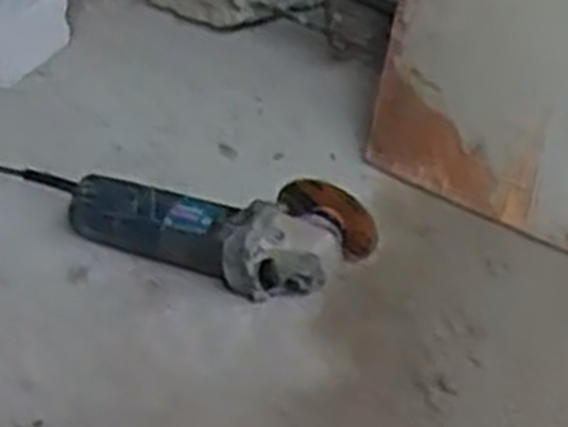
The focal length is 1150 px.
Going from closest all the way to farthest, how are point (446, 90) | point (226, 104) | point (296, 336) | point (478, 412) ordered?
point (478, 412) → point (296, 336) → point (446, 90) → point (226, 104)

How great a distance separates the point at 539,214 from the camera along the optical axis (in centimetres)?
102.7

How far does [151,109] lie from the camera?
1236 millimetres

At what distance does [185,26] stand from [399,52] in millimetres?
366

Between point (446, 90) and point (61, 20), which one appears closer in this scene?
point (446, 90)

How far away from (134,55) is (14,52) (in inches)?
5.28

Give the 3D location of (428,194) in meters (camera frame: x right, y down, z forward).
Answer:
(0.137, -0.018, 1.085)

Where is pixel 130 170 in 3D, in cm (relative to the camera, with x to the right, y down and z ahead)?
(-15.2, -4.3, 114.0)

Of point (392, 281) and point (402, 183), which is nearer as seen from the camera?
point (392, 281)

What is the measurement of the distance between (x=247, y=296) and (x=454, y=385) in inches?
7.63

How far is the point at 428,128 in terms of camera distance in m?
1.076

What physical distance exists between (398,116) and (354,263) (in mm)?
169

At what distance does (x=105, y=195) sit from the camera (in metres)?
1.041

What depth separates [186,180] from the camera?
3.712 feet

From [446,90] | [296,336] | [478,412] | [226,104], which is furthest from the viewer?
[226,104]

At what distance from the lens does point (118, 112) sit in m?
1.232

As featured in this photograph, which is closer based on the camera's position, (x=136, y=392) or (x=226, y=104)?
(x=136, y=392)

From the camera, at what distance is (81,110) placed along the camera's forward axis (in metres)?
1.231

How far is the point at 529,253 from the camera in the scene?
3.355 ft

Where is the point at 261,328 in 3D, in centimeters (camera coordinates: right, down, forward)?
(-1.9, 9.7, 96.4)

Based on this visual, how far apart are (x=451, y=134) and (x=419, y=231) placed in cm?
9.6

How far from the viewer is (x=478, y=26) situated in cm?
102.7

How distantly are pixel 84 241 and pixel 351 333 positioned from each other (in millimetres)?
265
